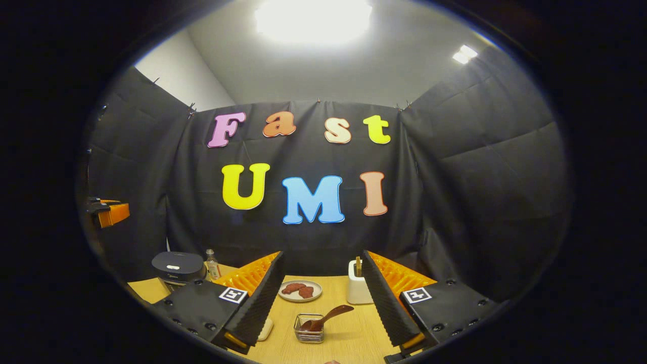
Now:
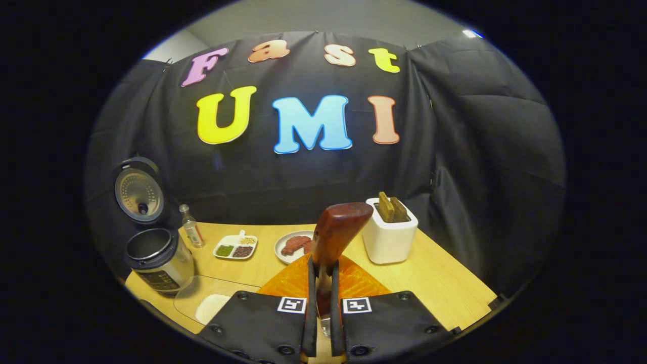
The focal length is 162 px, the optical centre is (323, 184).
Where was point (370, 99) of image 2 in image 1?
[361, 176]
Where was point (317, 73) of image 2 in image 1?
[318, 151]
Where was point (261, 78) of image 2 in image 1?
[273, 155]
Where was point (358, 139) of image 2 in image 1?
[350, 213]
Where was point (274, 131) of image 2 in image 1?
[284, 204]
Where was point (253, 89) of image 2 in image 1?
[268, 166]
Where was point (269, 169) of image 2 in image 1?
[279, 233]
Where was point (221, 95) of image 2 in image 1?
[242, 167]
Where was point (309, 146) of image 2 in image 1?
[310, 220]
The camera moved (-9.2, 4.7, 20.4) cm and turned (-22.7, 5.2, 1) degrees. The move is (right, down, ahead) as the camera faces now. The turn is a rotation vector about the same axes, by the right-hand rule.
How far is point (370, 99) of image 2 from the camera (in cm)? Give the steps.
Match in image 1: (361, 176)
Lens distortion: too large to triangulate
Depth ≈ 70.1 cm
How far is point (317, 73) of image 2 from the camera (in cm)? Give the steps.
Match in image 1: (318, 151)
Lens distortion: too large to triangulate
Depth ≈ 64.1 cm
